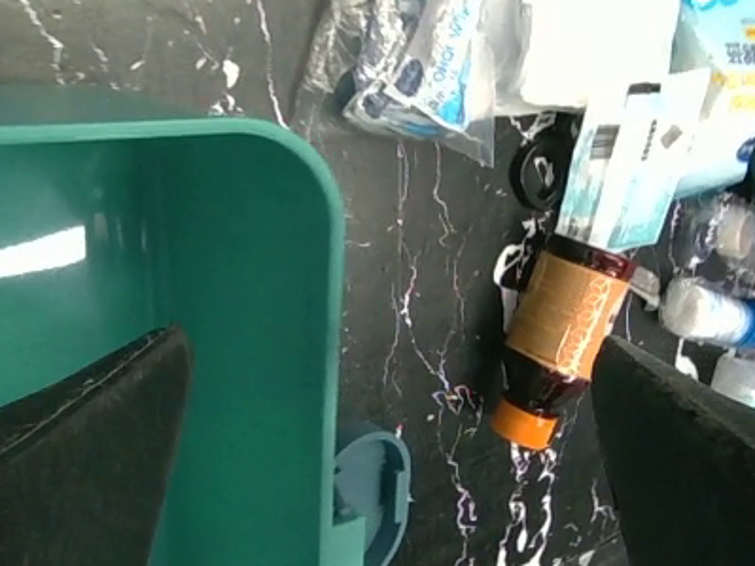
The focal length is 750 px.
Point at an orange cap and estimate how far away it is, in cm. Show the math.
Position in the image: (519, 426)
Opposite edges: (495, 415), (549, 437)
Size in pixels = √((549 − 495)² + (437 − 415)²) = 58 px
Actual size ≈ 2.7 cm
Distance = focal length × actual size / size in pixels = 750 × 2.7 / 58 = 34.9 cm
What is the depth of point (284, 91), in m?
0.268
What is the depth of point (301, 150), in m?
0.141
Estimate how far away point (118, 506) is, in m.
0.113
